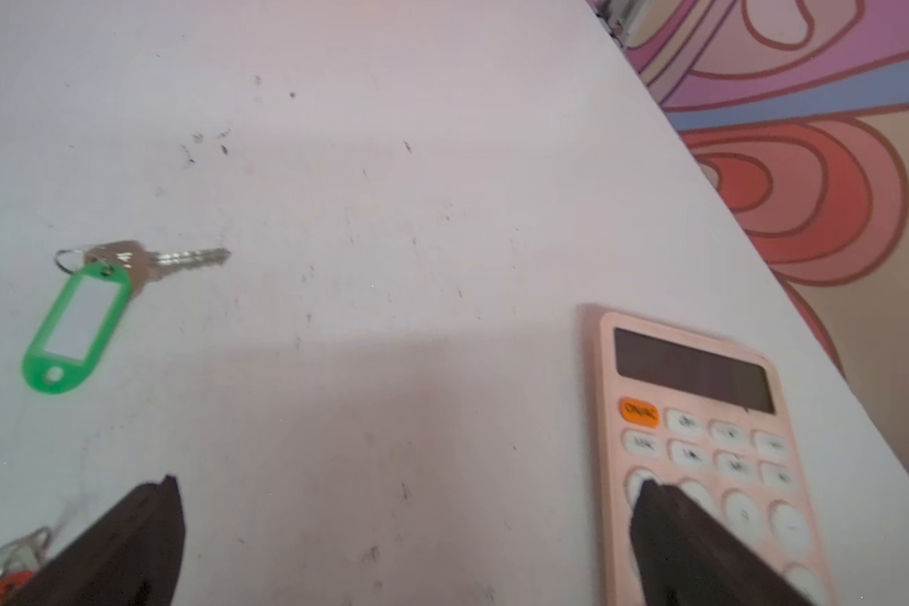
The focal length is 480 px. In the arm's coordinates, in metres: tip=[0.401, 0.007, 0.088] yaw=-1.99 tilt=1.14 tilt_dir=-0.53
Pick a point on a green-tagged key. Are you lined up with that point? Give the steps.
Green-tagged key: at (75, 325)
Where the gripper would land if lowered straight down: (363, 562)
Error right in the picture ≈ -0.113 m
Error up in the picture ≈ 0.066 m
Picture right, in the arm's axes = (cos(yaw), sin(yaw)) = (cos(-1.99), sin(-1.99)) = (-0.407, -0.913)
Picture up, in the arm's axes = (-sin(yaw), cos(yaw)) = (0.913, -0.407)
Move = error right * picture right + error up * picture up = -0.113 * (-0.407, -0.913) + 0.066 * (0.913, -0.407) = (0.106, 0.076) m
Target = tip + move = (0.401, 0.007) + (0.106, 0.076) = (0.507, 0.083) m
Length of the move = sqrt(0.106^2 + 0.076^2) = 0.130 m
Lined up (within 0.02 m)? 0.130 >= 0.02, so no
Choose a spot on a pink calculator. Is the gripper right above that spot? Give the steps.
Pink calculator: at (708, 407)
Where the gripper would land if lowered straight down: (363, 562)
Error right in the picture ≈ 0.141 m
Error up in the picture ≈ 0.055 m
Picture right, in the arm's axes = (cos(yaw), sin(yaw)) = (cos(-1.99), sin(-1.99)) = (-0.407, -0.913)
Picture up, in the arm's axes = (-sin(yaw), cos(yaw)) = (0.913, -0.407)
Move = error right * picture right + error up * picture up = 0.141 * (-0.407, -0.913) + 0.055 * (0.913, -0.407) = (-0.007, -0.151) m
Target = tip + move = (0.401, 0.007) + (-0.007, -0.151) = (0.394, -0.144) m
Length of the move = sqrt((-0.007)^2 + (-0.151)^2) = 0.151 m
Lined up (within 0.02 m)? 0.151 >= 0.02, so no
